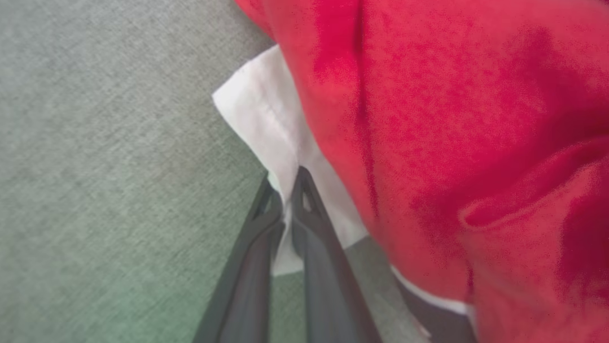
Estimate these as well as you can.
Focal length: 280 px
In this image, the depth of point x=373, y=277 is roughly 10.2cm.
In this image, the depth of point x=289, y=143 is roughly 9.4cm.
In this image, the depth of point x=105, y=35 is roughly 9.8cm.
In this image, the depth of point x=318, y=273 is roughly 6.8cm.
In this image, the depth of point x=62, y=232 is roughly 8.9cm.
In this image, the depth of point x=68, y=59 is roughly 9.6cm.
